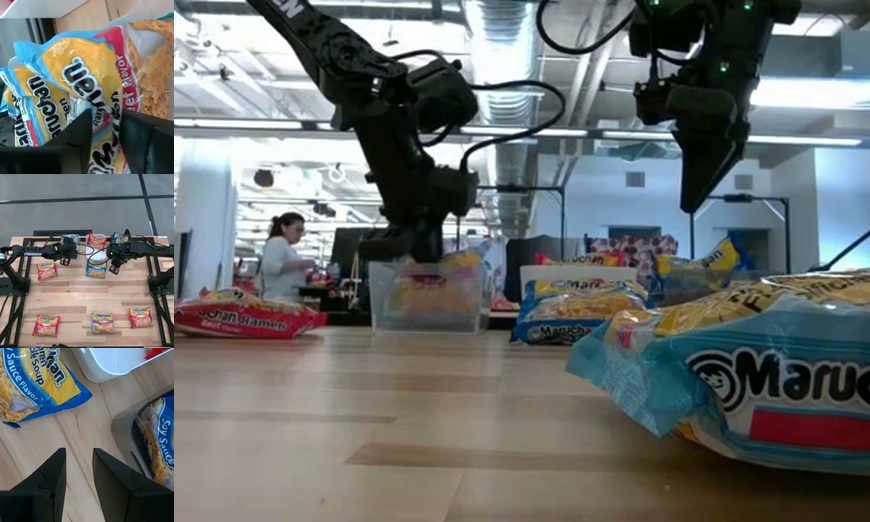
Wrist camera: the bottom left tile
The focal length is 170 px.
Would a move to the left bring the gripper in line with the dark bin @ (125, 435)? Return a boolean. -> false
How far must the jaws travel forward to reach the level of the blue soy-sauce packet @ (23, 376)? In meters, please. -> 0.098 meters
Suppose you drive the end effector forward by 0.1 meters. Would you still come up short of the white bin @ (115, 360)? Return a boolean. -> true
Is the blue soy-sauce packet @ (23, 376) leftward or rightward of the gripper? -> left
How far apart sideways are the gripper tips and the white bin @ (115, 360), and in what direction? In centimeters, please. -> right: 6.3 centimeters
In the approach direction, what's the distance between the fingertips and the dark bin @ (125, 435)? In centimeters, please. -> 7.6 centimeters
